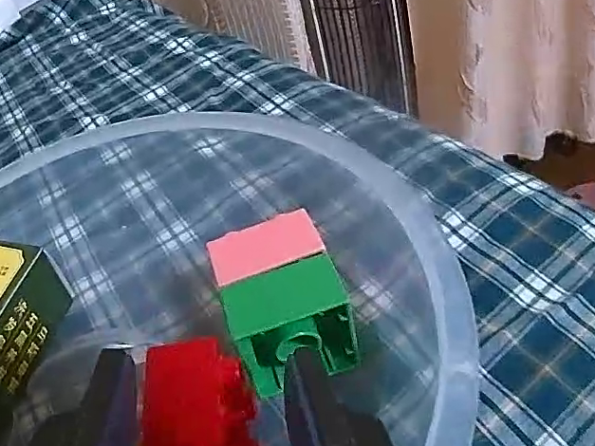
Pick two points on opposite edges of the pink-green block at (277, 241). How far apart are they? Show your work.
Actual span ≈ 3.1 cm
Edge pixels: (212, 265), (315, 228)
Span in pixels = sqrt((315 - 212)^2 + (265 - 228)^2) = 109 px
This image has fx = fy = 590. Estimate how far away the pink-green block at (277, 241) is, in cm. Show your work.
Distance = focal length * actual span / span in pixels = 590 * 3.1 / 109 = 16.8 cm
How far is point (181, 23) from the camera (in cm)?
40.9
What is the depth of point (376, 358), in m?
0.161
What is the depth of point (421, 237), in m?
0.151
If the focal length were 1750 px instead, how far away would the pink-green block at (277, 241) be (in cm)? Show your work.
Distance = focal length * actual span / span in pixels = 1750 * 3.1 / 109 = 49.8 cm
